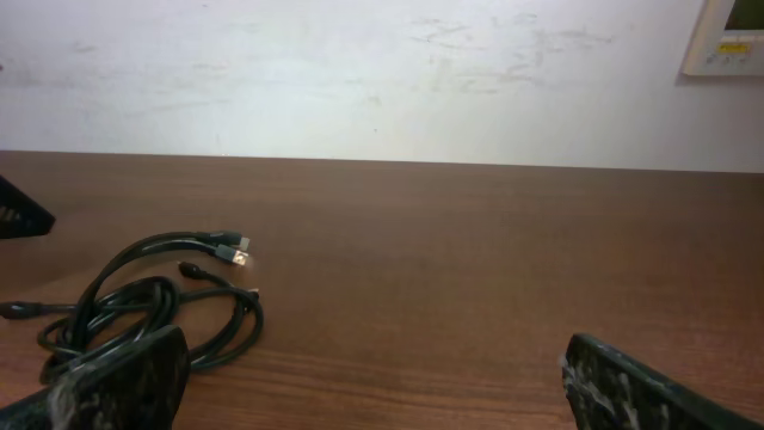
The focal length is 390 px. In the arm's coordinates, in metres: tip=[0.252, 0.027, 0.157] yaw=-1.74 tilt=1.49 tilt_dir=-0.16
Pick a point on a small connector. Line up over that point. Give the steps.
Small connector: at (229, 255)
Going straight down, the gripper lands: below the image
Offset right in the image ≈ -0.156 m
Offset up in the image ≈ 0.251 m
Image right, in the arm's axes = (cos(yaw), sin(yaw)) = (cos(-1.74), sin(-1.74)) = (-0.168, -0.986)
Image up, in the arm's axes = (-sin(yaw), cos(yaw)) = (0.986, -0.168)
Move = offset right × image right + offset up × image up = -0.156 × (-0.168, -0.986) + 0.251 × (0.986, -0.168) = (0.274, 0.112) m
Target = tip + move = (0.252, 0.027) + (0.274, 0.112) = (0.526, 0.139) m
Distance to move = √(0.274² + 0.112²) = 0.296 m
Lined up to begin with (within 0.02 m)? 0.296 ≥ 0.02, so no
